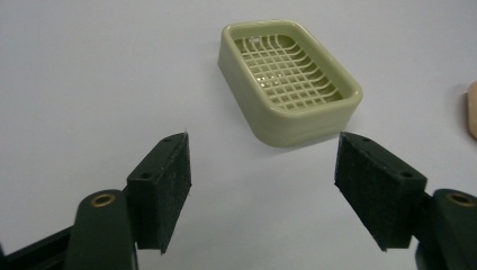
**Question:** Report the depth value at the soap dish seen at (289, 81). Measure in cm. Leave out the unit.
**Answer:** 21.1

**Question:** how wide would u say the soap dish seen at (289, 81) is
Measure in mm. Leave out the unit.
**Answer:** 91

